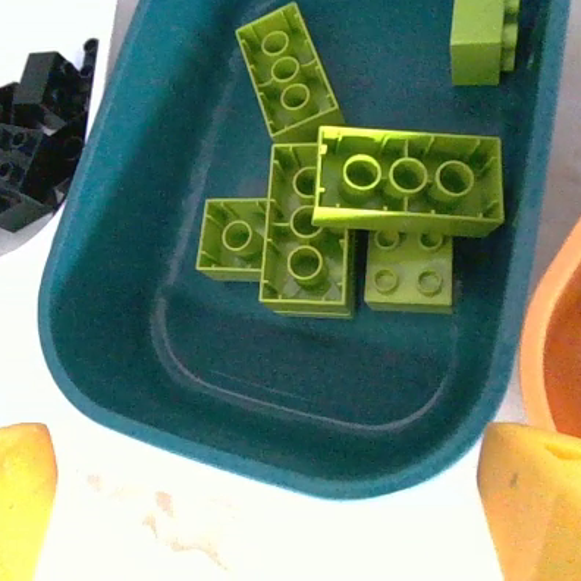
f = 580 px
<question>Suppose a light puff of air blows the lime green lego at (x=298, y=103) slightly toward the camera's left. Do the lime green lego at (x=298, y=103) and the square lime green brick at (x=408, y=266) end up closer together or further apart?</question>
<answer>Further apart</answer>
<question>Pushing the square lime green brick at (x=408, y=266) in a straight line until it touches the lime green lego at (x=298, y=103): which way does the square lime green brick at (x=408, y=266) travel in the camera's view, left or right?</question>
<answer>Left</answer>
